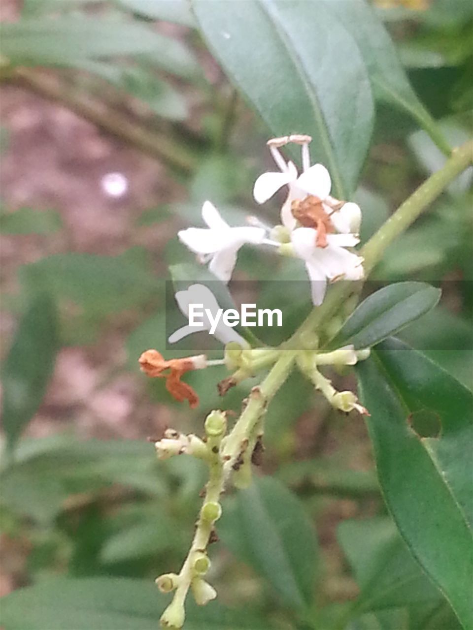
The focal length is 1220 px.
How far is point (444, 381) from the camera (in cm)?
18.8
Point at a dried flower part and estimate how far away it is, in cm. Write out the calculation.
Pixel: (173, 373)
Opposite edges: (142, 354), (198, 396)
Size in pixels = √((198 − 142)² + (396 − 354)²) = 70 px
Real size ≈ 1.0 cm
Depth = focal length × real size ÷ size in pixels = 1220 × 1.0 ÷ 70 = 17.4 cm
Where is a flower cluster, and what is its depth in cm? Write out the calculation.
Pixel: (297, 229)
Opposite edges: (178, 233), (360, 219)
Size in pixels = √((360 − 178)² + (233 − 219)²) = 183 px
Real size ≈ 2.6 cm
Depth = focal length × real size ÷ size in pixels = 1220 × 2.6 ÷ 183 = 17.3 cm
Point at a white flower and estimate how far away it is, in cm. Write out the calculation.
Pixel: (304, 187)
Opposite edges: (268, 145), (358, 229)
Size in pixels = √((358 − 268)² + (229 − 145)²) = 123 px
Real size ≈ 1.8 cm
Depth = focal length × real size ÷ size in pixels = 1220 × 1.8 ÷ 123 = 17.9 cm
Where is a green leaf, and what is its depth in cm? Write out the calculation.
Pixel: (274, 538)
Opposite edges: (245, 490), (309, 603)
Size in pixels = √((309 − 245)² + (603 − 490)²) = 130 px
Real size ≈ 2.8 cm
Depth = focal length × real size ÷ size in pixels = 1220 × 2.8 ÷ 130 = 26.3 cm
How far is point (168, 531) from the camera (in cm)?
32.0
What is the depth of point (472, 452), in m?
0.185
